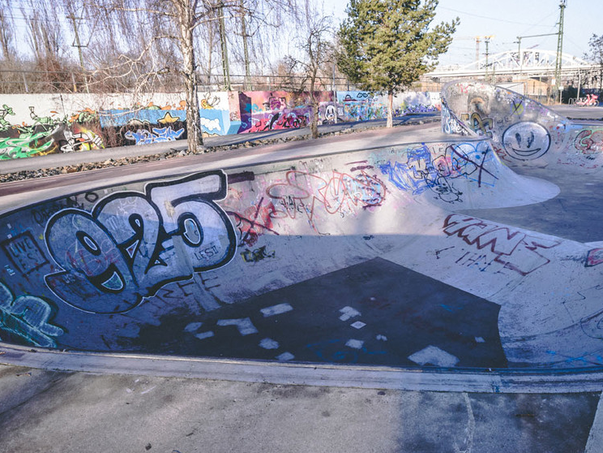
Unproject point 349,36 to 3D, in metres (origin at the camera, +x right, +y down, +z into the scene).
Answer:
(3.33, -12.51, 26.11)

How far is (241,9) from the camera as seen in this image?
1542 cm

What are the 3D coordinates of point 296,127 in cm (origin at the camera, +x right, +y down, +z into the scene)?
(-15, -713, 2946)

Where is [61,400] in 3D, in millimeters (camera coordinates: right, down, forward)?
(-1508, 1120, 2923)

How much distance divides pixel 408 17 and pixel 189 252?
23.8 m

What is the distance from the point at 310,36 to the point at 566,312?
19.6 m

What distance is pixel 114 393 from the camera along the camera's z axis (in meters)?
2.94

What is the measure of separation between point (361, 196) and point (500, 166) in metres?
5.22

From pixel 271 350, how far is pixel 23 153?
20038 mm

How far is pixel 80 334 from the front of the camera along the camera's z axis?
18.8ft

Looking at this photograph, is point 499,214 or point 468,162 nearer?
point 499,214

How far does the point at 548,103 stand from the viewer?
46295mm

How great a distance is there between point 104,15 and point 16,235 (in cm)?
1068

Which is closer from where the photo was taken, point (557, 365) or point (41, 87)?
point (557, 365)

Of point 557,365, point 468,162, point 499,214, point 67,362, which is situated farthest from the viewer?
point 468,162

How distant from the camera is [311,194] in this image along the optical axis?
8895 mm

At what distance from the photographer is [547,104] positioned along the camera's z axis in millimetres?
45975

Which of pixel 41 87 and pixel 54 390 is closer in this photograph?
pixel 54 390

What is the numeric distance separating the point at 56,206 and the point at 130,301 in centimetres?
181

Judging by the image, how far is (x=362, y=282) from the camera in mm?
7214

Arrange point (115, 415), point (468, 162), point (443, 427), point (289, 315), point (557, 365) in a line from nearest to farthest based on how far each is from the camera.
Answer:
point (443, 427) → point (115, 415) → point (557, 365) → point (289, 315) → point (468, 162)

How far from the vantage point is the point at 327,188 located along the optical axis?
915cm

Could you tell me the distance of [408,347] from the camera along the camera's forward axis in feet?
17.1
